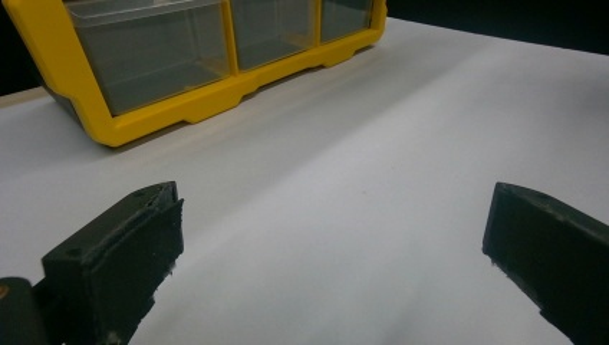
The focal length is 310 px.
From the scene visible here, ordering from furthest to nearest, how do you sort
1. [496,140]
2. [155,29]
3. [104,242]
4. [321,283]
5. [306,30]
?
[306,30], [496,140], [155,29], [321,283], [104,242]

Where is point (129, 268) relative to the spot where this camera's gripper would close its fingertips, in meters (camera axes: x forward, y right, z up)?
(-0.046, -0.048, -0.013)

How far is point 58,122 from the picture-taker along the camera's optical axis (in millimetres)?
281

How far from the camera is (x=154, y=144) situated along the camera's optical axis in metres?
0.257

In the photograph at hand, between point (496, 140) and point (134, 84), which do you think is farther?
point (496, 140)

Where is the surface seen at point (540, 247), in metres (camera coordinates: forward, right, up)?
(0.064, 0.049, -0.016)

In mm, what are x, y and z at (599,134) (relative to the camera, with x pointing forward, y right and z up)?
(278, 265, 34)

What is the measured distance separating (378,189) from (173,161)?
0.514 feet

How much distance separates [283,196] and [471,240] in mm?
120

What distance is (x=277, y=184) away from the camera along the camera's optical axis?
22.2 cm

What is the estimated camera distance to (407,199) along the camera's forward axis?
212 mm

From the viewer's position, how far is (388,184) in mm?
223

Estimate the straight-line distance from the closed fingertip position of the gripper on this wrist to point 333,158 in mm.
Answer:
134

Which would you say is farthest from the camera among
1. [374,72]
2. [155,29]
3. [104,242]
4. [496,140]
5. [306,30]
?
[374,72]

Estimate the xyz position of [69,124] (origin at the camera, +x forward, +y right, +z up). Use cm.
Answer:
(28.0, -21.2, 4.4)

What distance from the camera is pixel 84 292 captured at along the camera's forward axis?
58mm

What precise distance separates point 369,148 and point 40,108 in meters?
0.317

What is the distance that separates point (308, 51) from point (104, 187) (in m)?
0.257

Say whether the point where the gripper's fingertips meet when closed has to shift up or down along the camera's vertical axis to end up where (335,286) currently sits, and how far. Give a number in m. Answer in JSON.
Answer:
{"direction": "down", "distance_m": 0.052}

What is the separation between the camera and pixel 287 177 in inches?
8.97

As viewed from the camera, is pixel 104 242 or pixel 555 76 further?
pixel 555 76

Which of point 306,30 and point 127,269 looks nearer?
point 127,269

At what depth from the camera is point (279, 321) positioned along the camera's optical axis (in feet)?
0.483

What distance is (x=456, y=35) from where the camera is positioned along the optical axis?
501 millimetres

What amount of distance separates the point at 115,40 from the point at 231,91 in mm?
104

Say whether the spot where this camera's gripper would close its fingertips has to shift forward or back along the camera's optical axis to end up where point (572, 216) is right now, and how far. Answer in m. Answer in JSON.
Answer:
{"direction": "back", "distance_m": 0.053}

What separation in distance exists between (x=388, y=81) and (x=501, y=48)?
0.228 m
